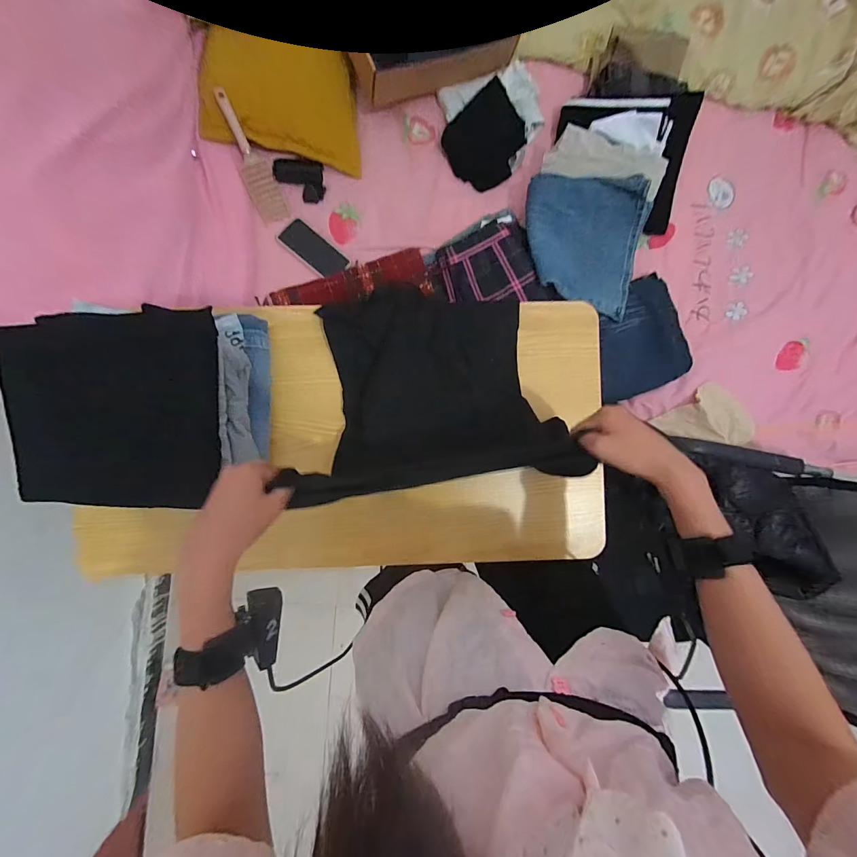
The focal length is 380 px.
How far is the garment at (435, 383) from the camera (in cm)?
52.9
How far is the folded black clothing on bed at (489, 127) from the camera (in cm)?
85.8
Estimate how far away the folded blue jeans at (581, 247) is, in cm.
81.0
